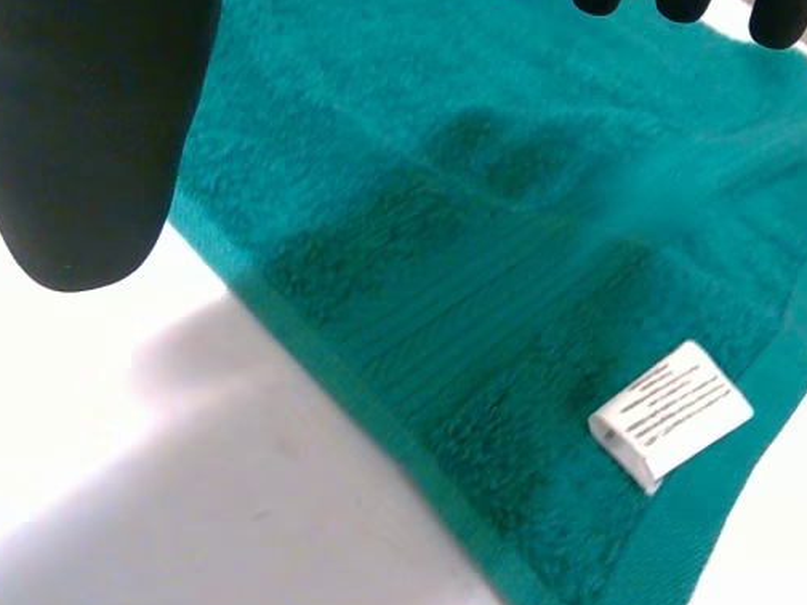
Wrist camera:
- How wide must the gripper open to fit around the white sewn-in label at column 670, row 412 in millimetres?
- 23 mm
